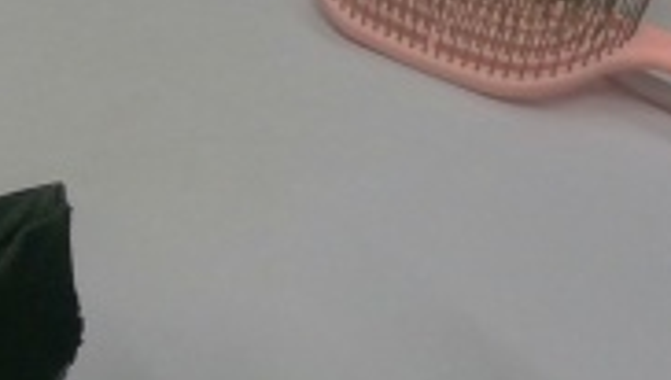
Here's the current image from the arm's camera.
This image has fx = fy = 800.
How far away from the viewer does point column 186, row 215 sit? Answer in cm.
Around 20.9 centimeters.
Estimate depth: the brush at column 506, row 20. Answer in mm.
Around 283 millimeters.
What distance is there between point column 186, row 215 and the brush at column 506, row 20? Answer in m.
Around 0.141 meters.
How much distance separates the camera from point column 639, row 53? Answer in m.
Around 0.258 meters.
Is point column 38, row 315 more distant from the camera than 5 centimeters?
Yep.
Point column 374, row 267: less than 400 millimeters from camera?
Yep.
